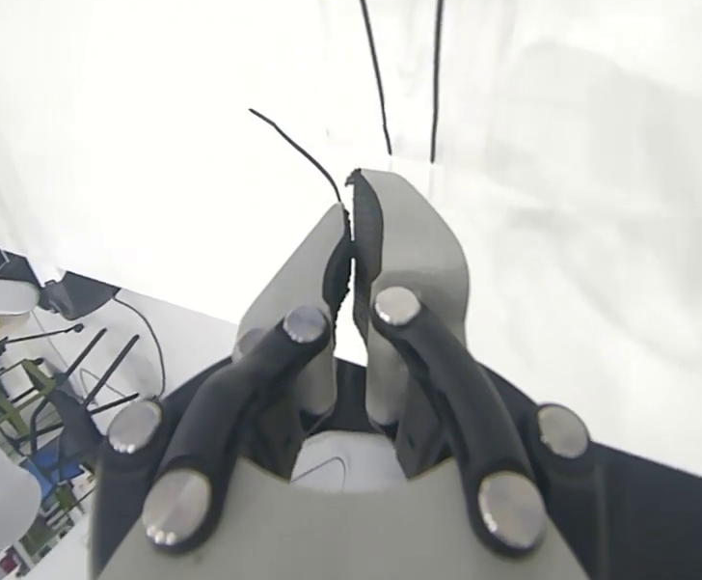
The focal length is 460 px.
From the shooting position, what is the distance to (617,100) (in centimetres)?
14.4

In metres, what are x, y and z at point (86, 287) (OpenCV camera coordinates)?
(-1.148, -0.031, 1.931)

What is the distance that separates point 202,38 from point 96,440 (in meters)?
2.85

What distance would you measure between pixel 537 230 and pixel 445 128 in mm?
61

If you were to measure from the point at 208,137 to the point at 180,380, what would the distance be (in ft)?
8.68

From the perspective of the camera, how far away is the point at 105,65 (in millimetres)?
310

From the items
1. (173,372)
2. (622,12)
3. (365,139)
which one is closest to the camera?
(622,12)

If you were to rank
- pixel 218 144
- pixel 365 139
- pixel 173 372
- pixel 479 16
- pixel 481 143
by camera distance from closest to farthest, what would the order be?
1. pixel 479 16
2. pixel 481 143
3. pixel 365 139
4. pixel 218 144
5. pixel 173 372

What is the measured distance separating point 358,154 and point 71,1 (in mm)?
271

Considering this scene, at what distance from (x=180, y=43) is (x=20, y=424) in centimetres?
430.3

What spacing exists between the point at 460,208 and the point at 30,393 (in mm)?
5135

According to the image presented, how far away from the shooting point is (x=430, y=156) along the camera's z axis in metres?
0.20

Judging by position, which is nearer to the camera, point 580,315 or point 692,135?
point 692,135

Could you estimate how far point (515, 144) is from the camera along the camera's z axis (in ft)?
0.57

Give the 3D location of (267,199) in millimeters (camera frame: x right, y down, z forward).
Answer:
(-53, -62, 281)

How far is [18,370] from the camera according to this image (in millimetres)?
4207

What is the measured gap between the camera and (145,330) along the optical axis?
8.424ft

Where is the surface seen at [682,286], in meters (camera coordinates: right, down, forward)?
(0.130, -0.003, 0.168)

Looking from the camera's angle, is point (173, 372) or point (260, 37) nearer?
point (260, 37)

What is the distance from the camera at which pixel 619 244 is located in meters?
0.17

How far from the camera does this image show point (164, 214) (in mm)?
368

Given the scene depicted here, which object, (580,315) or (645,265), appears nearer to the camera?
(645,265)

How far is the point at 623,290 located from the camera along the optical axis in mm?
182
